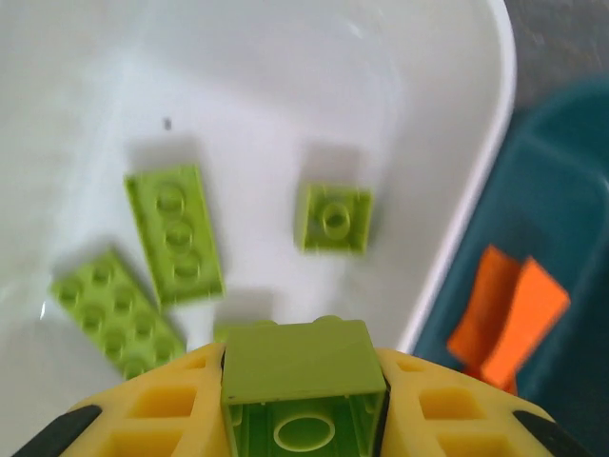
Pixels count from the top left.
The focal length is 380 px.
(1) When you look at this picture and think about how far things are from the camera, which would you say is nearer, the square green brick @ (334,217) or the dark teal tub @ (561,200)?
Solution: The square green brick.
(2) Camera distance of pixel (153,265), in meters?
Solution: 0.170 m.
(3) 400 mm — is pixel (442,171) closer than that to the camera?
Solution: Yep.
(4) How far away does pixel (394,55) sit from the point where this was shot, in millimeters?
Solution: 170 mm.
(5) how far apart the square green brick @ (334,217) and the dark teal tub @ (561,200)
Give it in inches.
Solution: 6.0 in.
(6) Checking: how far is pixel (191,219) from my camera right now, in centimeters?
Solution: 16.9 cm.
